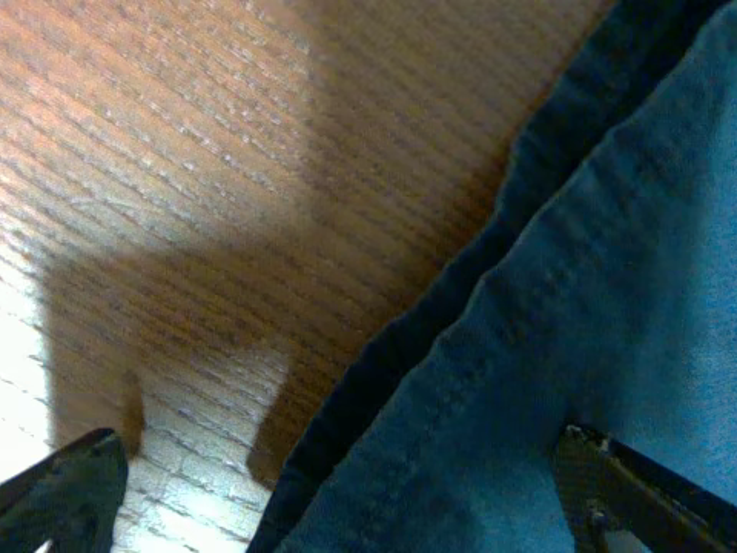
* **camera depth of the spot at (332, 492):** 9.8 centimeters.
* **camera depth of the spot at (229, 413):** 10.2 centimeters.
* **camera depth of the spot at (393, 51):** 9.8 centimeters.
